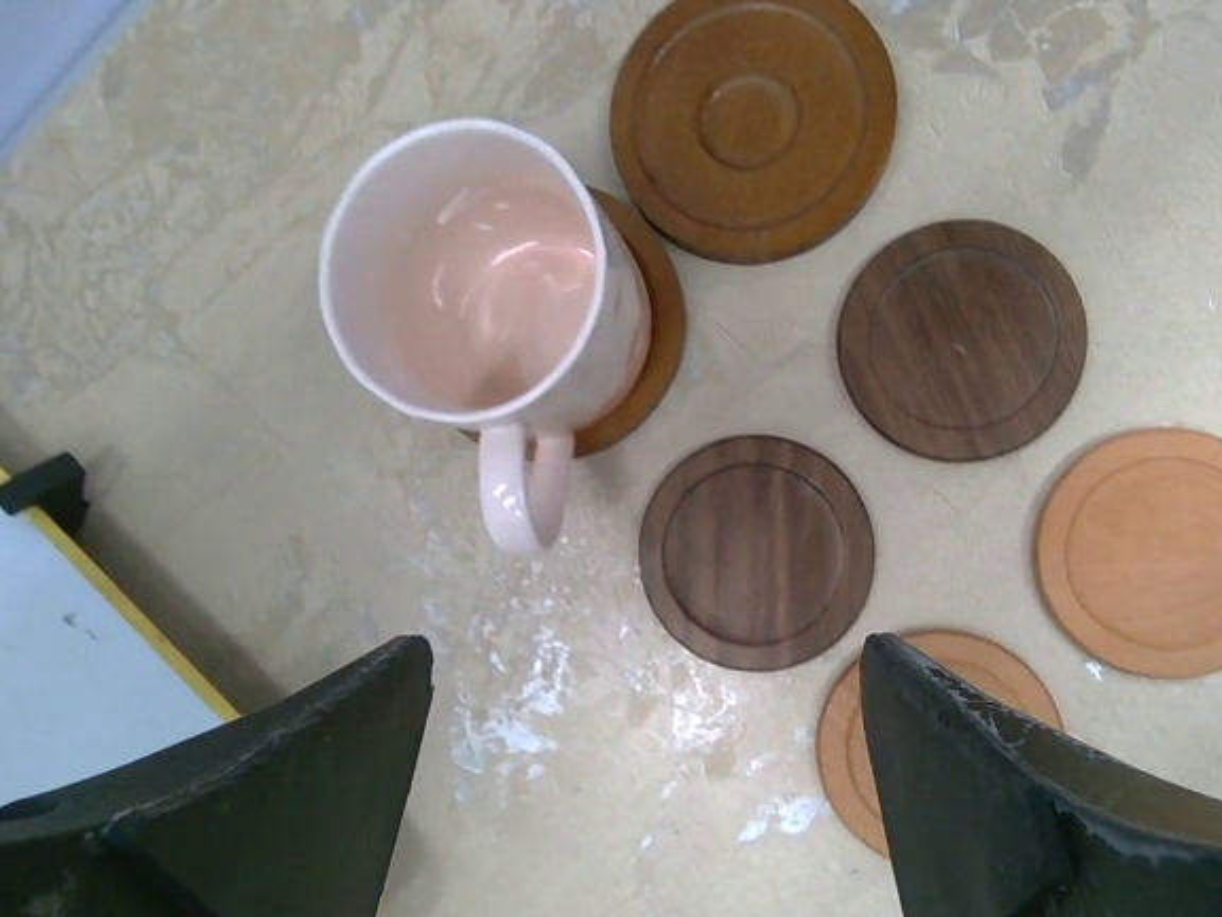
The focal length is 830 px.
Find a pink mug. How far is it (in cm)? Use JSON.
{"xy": [482, 296], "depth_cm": 32.0}
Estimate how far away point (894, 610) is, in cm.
31.3
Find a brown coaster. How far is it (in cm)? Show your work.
Position in the image: (964, 334)
Endpoints: (839, 340), (1085, 340)
Apparent size = 1085 − 839 = 246 px
Physical size ≈ 8.9 cm
Distance = focal length × physical size ÷ apparent size = 830 × 8.9 ÷ 246 = 30.0 cm
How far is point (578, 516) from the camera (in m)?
0.331
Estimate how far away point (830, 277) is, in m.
0.317
